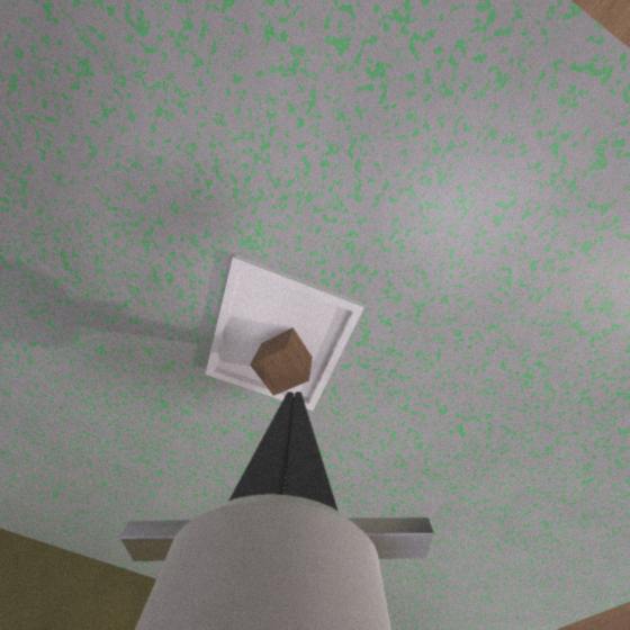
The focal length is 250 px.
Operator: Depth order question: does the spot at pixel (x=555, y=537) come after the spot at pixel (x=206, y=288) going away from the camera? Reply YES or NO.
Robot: YES
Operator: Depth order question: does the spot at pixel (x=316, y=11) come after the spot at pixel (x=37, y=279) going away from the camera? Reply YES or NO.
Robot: NO
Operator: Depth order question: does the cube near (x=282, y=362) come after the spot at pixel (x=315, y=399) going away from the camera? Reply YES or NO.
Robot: NO
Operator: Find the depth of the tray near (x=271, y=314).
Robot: 21 cm.
